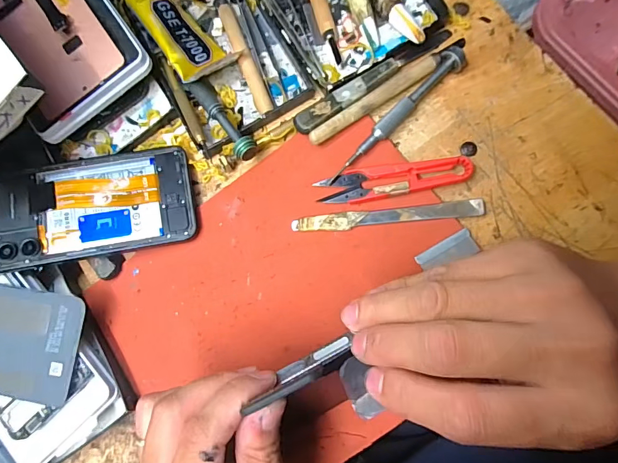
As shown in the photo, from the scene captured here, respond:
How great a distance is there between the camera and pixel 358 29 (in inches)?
12.86

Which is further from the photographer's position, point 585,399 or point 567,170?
point 567,170

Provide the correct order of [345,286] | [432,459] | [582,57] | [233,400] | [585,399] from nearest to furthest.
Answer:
[585,399] < [233,400] < [345,286] < [582,57] < [432,459]

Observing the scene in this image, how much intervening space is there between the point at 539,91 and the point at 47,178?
36.1cm

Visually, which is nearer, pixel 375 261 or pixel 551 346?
pixel 551 346

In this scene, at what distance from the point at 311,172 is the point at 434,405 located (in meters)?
0.188

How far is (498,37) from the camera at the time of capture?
0.320 meters

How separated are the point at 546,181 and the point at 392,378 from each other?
0.196 metres

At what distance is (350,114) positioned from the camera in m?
0.303

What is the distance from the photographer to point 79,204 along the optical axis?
294 mm

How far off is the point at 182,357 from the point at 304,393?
92mm

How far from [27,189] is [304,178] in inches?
8.18

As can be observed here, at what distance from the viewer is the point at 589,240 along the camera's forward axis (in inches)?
11.30

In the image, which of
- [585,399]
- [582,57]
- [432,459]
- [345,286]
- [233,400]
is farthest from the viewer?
[432,459]

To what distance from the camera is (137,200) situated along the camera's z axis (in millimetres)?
301

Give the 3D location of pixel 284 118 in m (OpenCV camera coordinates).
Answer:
(-0.020, -0.087, 0.325)

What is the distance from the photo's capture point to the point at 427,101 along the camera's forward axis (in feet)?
1.038

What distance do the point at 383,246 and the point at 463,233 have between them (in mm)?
53

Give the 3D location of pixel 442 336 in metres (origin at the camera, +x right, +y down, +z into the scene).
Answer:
(0.050, 0.040, 0.160)

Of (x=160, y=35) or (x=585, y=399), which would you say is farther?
(x=160, y=35)

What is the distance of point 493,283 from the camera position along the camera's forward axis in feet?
0.577

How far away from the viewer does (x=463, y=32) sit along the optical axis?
322 mm

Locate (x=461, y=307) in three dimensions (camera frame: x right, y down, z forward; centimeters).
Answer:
(6.1, 3.1, 17.4)
